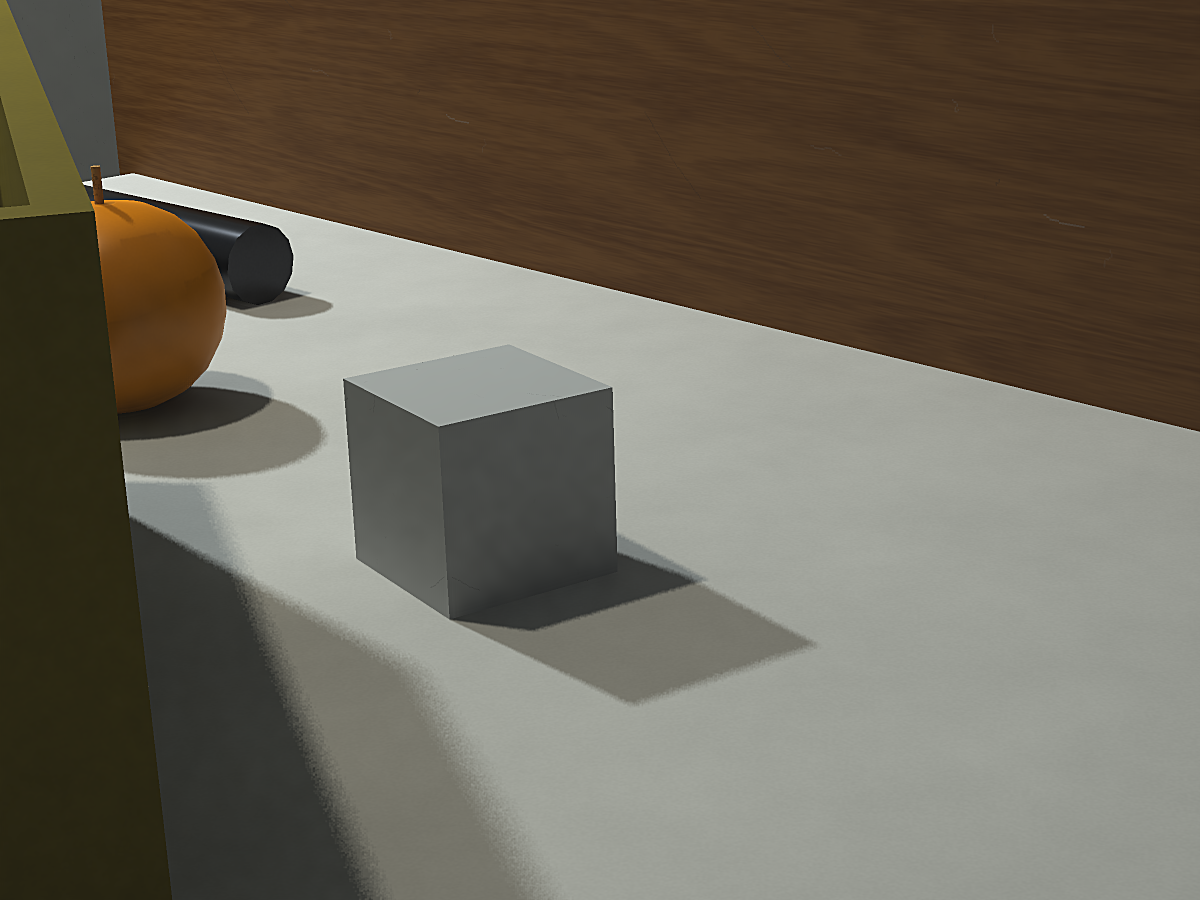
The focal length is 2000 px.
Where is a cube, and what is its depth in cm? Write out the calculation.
Position in the image: (482, 477)
Edge pixels: (351, 491), (614, 472)
Size in pixels = √((614 − 351)² + (491 − 472)²) = 264 px
Actual size ≈ 5.9 cm
Distance = focal length × actual size / size in pixels = 2000 × 5.9 / 264 = 44.7 cm
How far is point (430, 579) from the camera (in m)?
0.42
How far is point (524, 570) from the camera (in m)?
0.42
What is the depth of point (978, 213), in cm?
54.7
